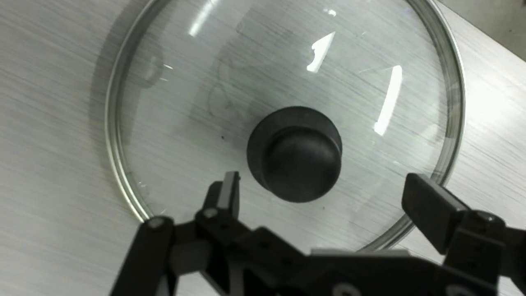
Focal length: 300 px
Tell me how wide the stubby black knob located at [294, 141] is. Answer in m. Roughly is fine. The stubby black knob located at [294, 141]: about 0.06 m.
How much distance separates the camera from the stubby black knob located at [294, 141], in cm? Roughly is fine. Depth: 17 cm.
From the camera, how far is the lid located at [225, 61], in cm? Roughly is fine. That's 21 cm.
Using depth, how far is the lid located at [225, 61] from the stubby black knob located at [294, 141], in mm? 82 mm
